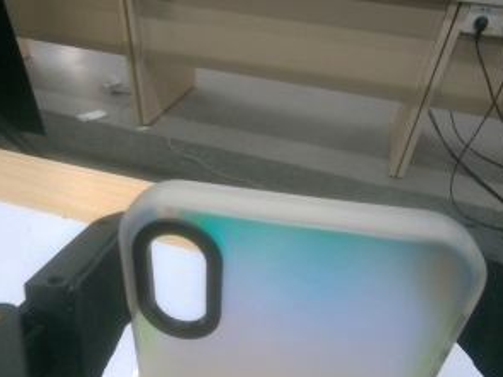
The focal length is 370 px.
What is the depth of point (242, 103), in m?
2.081
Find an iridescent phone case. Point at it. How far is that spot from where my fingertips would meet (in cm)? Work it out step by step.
Where the fingertips would meet: at (274, 227), depth ≈ 11.2 cm
Iridescent phone case: at (345, 280), depth ≈ 7.5 cm
Forward = object depth − fingertip depth = 7.5 − 11.2 = -3.7 cm
Right of the fingertips ≈ 1.1 cm
Down from the fingertips ≈ 0.9 cm
Distance = √(forward² + right² + down²) = √((-3.7)² + 1.1² + 0.9²) = 4.0 cm
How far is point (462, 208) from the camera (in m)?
1.461
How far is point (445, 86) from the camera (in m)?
1.291
